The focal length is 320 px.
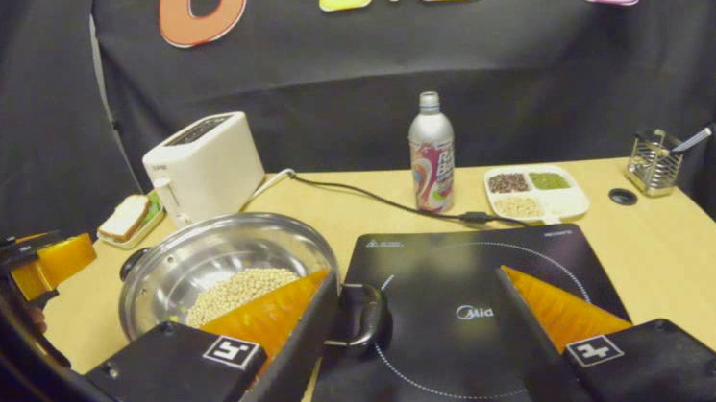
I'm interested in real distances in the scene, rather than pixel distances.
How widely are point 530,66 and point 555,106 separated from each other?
0.12 meters

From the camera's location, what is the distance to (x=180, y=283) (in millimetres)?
353

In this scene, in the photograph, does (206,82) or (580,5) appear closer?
(580,5)

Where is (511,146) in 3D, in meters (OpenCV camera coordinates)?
(0.356, -0.139, 0.644)

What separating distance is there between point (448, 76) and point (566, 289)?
1.741ft

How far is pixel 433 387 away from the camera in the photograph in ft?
0.65

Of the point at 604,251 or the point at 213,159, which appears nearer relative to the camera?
the point at 604,251

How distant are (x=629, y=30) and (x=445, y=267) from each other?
74.4cm

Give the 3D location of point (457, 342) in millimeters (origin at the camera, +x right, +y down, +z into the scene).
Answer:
(79, 143, 233)

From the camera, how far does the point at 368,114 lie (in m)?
0.67

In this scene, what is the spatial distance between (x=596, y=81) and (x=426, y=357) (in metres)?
0.72

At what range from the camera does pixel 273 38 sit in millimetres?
588

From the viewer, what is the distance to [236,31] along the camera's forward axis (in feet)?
1.88

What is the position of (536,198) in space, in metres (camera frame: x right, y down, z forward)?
(0.278, 0.003, 0.428)

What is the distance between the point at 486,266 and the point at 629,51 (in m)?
0.69

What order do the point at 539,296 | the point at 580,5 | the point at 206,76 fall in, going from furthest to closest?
the point at 206,76
the point at 580,5
the point at 539,296

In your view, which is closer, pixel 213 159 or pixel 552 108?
pixel 213 159

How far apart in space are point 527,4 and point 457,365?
2.362 feet

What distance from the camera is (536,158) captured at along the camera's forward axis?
25.52 inches

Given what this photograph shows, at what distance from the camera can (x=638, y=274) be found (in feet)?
0.83

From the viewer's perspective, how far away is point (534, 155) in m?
0.65

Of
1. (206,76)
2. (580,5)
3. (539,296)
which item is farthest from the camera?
(206,76)

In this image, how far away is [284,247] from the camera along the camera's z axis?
0.38 m
